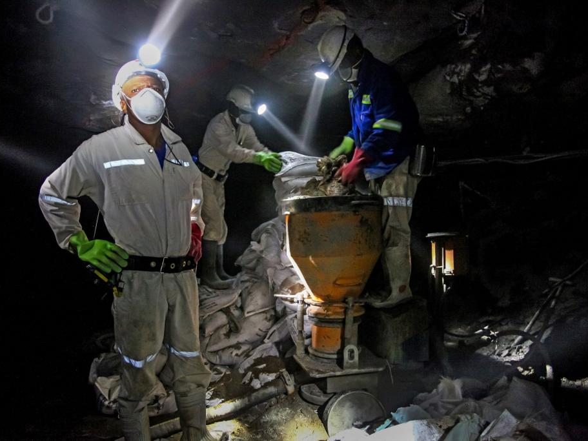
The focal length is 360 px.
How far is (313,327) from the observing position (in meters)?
2.71

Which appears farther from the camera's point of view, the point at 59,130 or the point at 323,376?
the point at 59,130

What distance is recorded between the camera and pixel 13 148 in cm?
440

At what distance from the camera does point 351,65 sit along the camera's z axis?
2.86 meters

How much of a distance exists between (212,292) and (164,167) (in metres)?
2.24

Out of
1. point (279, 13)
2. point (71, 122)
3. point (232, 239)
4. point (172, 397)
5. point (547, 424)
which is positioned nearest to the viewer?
point (547, 424)

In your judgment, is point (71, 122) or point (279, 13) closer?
point (279, 13)

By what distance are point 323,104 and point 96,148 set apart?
4076 mm

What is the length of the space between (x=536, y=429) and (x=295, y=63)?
4.21 m

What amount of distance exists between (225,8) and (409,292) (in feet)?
10.6

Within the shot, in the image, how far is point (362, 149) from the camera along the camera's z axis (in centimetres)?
265

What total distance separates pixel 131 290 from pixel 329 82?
4147 millimetres

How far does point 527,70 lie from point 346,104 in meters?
2.43

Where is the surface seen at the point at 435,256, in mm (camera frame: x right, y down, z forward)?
(1248, 320, 3180)

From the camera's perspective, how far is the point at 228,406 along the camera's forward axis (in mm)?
2798

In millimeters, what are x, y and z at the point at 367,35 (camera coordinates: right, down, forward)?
(786, -1981, 3827)

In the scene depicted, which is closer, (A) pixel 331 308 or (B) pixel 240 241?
(A) pixel 331 308

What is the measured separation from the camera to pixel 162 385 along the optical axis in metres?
2.95

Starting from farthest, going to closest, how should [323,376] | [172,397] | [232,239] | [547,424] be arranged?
1. [232,239]
2. [172,397]
3. [323,376]
4. [547,424]

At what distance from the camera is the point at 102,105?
4.41m

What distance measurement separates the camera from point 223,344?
3642mm

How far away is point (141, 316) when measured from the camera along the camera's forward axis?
1.94 meters

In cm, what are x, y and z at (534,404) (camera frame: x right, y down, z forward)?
(147, 113, 222)
